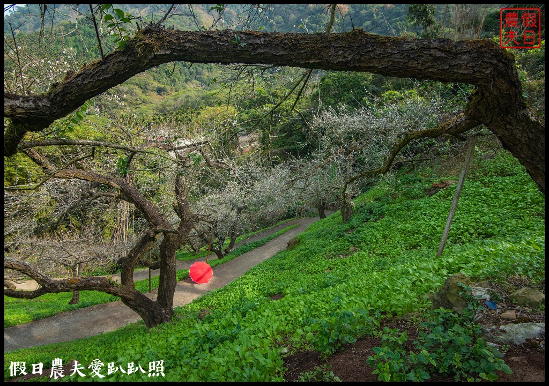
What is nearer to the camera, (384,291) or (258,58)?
(258,58)

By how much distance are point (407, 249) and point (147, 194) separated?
8.04 m

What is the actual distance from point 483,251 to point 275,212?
1652 cm

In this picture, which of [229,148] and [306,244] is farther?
[229,148]

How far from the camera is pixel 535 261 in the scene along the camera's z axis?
3.40 meters

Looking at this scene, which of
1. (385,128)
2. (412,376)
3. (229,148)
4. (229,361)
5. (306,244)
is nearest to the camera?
(412,376)

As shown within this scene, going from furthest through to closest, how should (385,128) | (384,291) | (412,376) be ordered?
(385,128), (384,291), (412,376)

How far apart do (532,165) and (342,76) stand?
17925mm

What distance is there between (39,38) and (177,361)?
12.1ft

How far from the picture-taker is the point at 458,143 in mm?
8477

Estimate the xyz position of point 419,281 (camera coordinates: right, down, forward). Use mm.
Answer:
(2033, 1244, 3939)

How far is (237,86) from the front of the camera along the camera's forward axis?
375 cm

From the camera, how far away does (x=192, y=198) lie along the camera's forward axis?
1414 cm

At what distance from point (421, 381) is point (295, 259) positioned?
864 centimetres

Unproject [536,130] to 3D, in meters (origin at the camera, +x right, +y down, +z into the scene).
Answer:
(2.20, -0.53, 2.37)

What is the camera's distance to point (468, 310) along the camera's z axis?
2.67 meters

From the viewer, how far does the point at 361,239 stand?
924cm

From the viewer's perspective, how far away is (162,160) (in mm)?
6855

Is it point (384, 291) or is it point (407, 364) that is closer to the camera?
point (407, 364)

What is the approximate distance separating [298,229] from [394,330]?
16.5 meters

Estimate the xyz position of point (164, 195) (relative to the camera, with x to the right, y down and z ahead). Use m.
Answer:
(-3.74, 0.10, 9.59)

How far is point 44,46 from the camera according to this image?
276 cm

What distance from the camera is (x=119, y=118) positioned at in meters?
6.42
